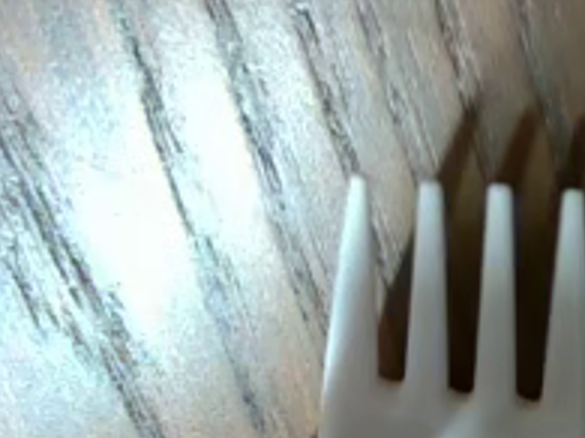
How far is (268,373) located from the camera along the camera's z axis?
0.300 ft

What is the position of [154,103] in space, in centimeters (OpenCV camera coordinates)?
(-1.1, -0.9, 8.6)

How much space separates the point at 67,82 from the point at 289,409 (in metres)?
0.034

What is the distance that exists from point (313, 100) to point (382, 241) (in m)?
0.013

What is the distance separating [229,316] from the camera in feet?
0.297

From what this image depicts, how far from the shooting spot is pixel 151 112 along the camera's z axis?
8.6cm

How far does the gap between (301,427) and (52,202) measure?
1.15 inches

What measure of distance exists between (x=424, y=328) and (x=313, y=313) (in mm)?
11

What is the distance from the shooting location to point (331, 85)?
0.264 feet

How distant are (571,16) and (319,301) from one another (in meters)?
0.033

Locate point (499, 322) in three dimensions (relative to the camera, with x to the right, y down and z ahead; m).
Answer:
(0.017, 0.009, 0.079)

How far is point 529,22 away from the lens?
7.4cm

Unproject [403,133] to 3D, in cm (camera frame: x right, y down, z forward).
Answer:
(0.9, -0.7, 7.9)

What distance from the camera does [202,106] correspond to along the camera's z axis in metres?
0.085

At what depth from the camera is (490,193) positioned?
0.076 meters

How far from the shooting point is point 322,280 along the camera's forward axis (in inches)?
3.41

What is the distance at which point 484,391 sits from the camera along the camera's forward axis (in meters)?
0.081
